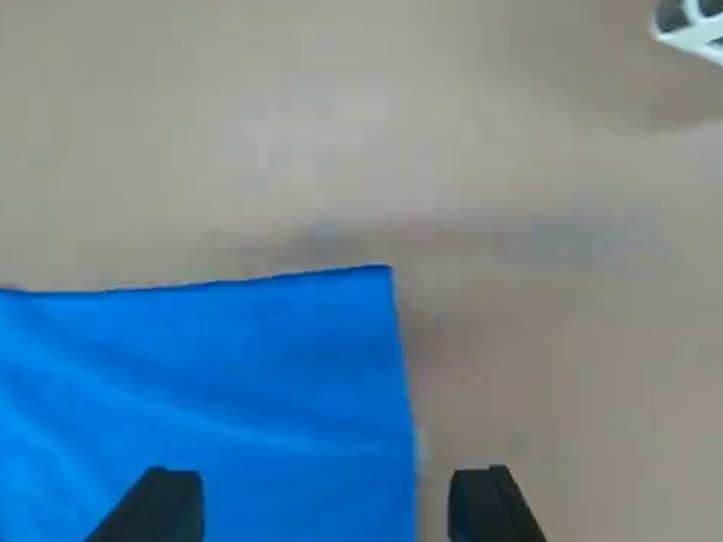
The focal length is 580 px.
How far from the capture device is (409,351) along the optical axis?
50.5cm

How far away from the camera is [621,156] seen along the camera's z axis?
48.6 cm

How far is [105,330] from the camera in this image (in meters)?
0.49

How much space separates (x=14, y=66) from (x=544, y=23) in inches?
16.54

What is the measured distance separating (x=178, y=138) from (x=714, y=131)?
44.5 centimetres

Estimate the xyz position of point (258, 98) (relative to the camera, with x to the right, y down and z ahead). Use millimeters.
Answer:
(-83, -138, 470)

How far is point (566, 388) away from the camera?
0.52m

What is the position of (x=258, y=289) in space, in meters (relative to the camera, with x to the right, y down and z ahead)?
(-0.087, 0.016, 0.488)

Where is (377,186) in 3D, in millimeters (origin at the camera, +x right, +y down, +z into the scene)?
(14, -70, 484)

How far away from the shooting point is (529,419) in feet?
1.70

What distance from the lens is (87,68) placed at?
46.2cm

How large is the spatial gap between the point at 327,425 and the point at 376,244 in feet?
0.54

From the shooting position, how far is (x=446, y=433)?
51.7cm

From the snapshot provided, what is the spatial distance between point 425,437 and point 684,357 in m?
0.24

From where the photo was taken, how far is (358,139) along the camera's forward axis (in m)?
0.48

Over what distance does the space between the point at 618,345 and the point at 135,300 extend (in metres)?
0.42

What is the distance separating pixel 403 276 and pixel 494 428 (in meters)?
0.16

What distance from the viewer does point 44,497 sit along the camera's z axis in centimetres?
51.1
